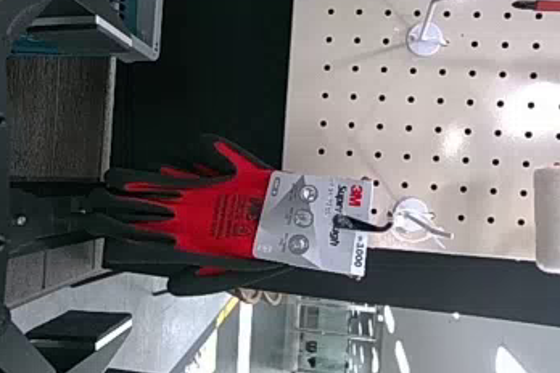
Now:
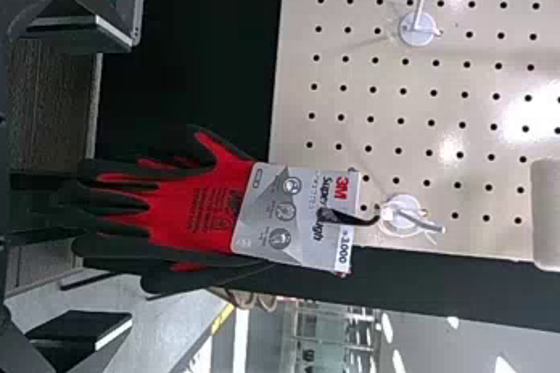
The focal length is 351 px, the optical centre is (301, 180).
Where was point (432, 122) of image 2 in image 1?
[439, 129]
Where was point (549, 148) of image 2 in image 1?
[551, 153]
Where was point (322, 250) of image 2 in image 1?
[339, 254]
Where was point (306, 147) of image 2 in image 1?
[318, 153]
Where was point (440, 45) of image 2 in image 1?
[446, 55]
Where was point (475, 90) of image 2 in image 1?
[480, 98]
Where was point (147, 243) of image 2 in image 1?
[173, 249]
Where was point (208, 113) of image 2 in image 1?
[221, 119]
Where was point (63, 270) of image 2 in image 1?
[84, 272]
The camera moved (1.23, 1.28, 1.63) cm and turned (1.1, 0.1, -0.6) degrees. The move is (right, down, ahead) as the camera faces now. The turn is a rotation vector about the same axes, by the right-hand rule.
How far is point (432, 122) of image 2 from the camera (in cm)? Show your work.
In image 1: (439, 129)
Lens distortion: small
Corrected for the turn = (439, 129) rotated by (-1.1, -0.1, 0.6) degrees = (438, 137)
Parallax in y = 137 − 122 = 15 px
Pixels from centre = 137 − 180 = -43 px
Depth = (focal length × move down − pixels from centre × move ahead) ÷ parallax = (351 × 1.28 − (-43) × 1.63) ÷ 15 = (449.28 − (-70.09)) ÷ 15 = 519.37 ÷ 15 = 34.6 cm
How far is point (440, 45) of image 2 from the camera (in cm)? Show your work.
In image 1: (446, 55)
Lens distortion: small
Corrected for the turn = (446, 55) rotated by (-1.1, -0.1, 0.6) degrees = (446, 64)
Parallax in y = 64 − 45 = 19 px
Pixels from centre = 64 − 180 = -116 px
Depth = (focal length × move down − pixels from centre × move ahead) ÷ parallax = (351 × 1.28 − (-116) × 1.63) ÷ 19 = (449.28 − (-189.08)) ÷ 19 = 638.36 ÷ 19 = 33.6 cm
